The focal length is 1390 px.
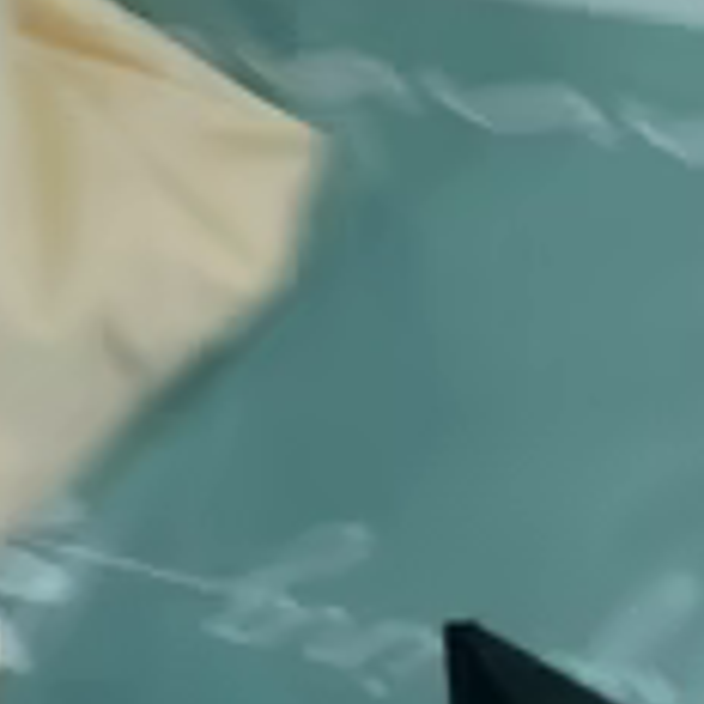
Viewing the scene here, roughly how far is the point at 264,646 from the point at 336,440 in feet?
0.184

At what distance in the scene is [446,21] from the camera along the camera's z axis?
0.248 metres

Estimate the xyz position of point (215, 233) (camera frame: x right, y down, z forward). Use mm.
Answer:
(-27, -23, 274)

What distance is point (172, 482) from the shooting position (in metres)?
0.297

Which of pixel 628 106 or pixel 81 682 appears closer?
pixel 628 106

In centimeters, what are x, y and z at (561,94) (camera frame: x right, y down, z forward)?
(3.6, -4.5, 24.8)

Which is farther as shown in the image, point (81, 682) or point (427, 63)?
point (81, 682)

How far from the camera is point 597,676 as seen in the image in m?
0.290

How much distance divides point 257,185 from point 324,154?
0.015m

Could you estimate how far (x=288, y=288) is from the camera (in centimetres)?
27.4

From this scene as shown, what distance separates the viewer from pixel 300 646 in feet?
1.000

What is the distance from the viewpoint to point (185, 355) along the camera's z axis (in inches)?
11.21

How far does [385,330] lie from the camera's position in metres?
0.272

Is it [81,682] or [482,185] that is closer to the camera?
[482,185]

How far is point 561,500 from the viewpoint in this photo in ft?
0.905

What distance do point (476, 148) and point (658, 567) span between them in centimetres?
8.9

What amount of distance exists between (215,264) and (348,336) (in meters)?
0.030

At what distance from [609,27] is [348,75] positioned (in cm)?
4.6

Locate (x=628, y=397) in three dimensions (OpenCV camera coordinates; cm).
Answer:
(5.1, 0.9, 26.5)

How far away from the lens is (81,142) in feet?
0.907

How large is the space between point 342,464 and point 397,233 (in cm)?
5.1
